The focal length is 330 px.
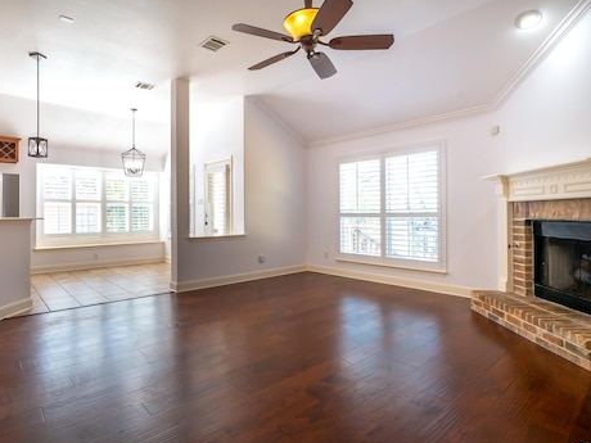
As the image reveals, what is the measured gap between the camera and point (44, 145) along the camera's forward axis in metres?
4.28

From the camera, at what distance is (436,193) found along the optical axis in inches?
201

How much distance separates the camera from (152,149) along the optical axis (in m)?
7.59

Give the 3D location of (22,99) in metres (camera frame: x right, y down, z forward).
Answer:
(-4.60, -2.05, 5.11)

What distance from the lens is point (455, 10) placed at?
135 inches

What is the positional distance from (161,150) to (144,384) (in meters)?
6.67

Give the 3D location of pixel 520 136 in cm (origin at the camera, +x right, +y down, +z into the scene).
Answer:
(256, -98, 415)

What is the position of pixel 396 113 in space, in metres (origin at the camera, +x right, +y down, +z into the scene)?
(1.48, -1.62, 5.19)

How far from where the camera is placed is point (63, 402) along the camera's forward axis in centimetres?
190

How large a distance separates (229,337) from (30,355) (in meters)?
1.65

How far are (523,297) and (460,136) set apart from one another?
221cm

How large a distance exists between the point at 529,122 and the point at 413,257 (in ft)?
7.48

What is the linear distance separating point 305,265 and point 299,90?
3.27 meters

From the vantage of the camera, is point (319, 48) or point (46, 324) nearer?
point (46, 324)

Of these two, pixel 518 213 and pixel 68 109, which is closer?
pixel 518 213

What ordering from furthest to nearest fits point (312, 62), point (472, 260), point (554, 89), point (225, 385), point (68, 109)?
point (68, 109) > point (472, 260) > point (554, 89) > point (312, 62) > point (225, 385)

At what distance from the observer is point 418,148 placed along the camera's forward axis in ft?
17.2

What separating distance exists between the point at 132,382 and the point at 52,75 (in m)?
4.35

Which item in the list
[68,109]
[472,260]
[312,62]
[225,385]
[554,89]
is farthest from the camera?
[68,109]

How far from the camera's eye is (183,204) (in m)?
4.78

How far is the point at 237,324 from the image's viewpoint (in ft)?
11.3

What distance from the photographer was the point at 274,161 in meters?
6.14

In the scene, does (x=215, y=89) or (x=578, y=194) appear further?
(x=215, y=89)
